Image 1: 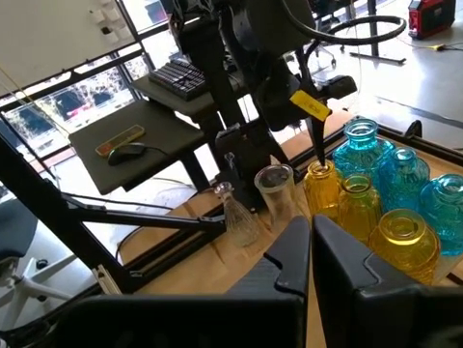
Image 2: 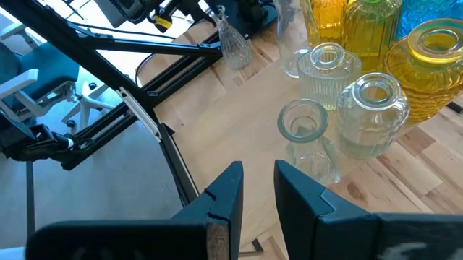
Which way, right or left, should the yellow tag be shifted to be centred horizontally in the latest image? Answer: right
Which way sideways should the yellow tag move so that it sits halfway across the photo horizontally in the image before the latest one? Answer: left
